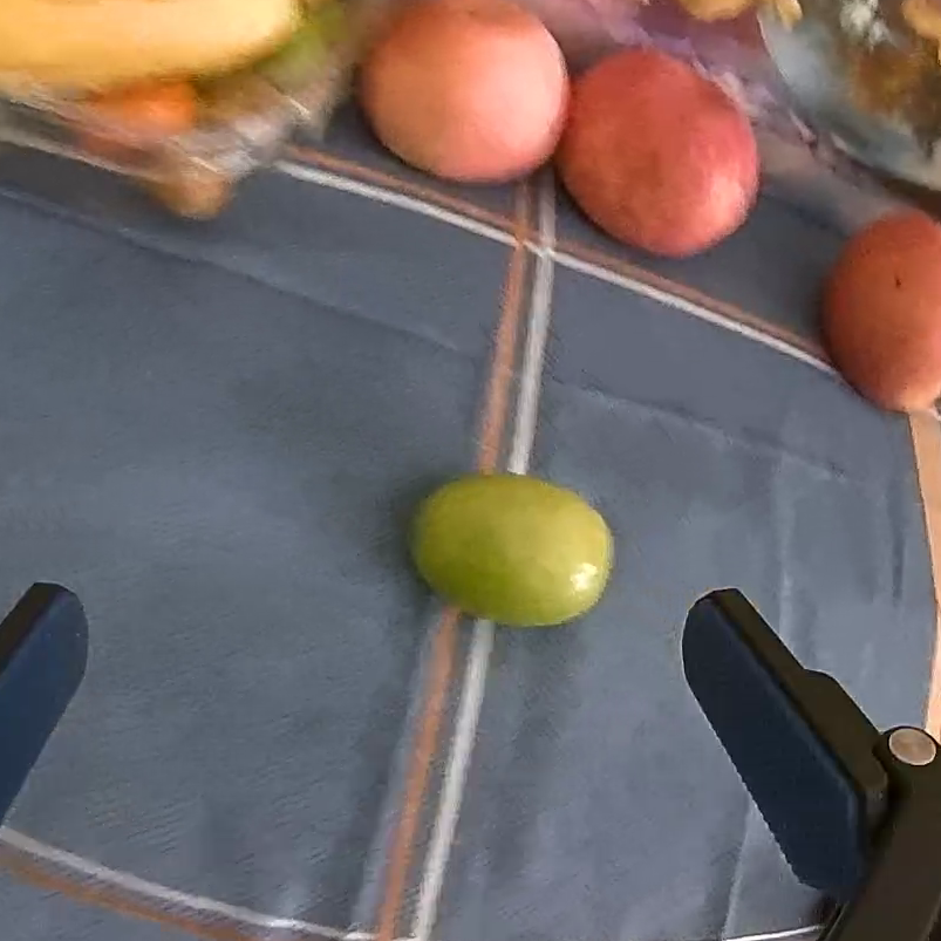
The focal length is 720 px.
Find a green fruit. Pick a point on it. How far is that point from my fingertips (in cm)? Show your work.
Where the fingertips would meet: pixel (375, 565), depth ≈ 13.1 cm
Green fruit: pixel (513, 550), depth ≈ 16.5 cm
Ahead = object depth - fingertip depth = 16.5 - 13.1 = 3.4 cm
Right of the fingertips ≈ 3.2 cm
Down from the fingertips ≈ 0.6 cm
Distance = √(ahead² + right² + down²) = √(3.4² + 3.2² + 0.6²) = 4.7 cm
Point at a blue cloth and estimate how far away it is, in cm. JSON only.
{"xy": [331, 825], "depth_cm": 15.4}
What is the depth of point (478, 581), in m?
0.167
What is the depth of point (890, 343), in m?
0.228
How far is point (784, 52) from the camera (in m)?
0.241
